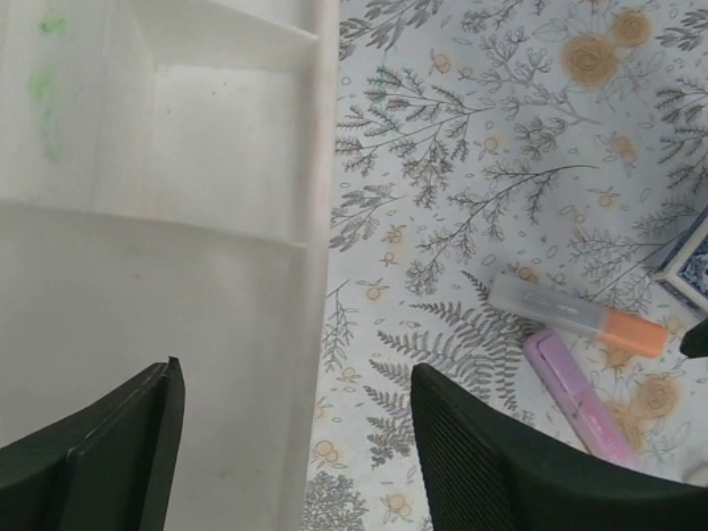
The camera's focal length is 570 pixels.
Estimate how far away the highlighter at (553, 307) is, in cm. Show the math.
Real span: about 12.0 cm
Opposite edges: (492, 287), (665, 345)
Span in pixels = sqrt((665 - 492)^2 + (345 - 287)^2) = 182 px
Distance = focal length * real span / span in pixels = 570 * 12.0 / 182 = 37.6 cm
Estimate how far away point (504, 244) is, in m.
0.394
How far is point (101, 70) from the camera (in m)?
0.166
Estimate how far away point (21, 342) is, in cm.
17.5
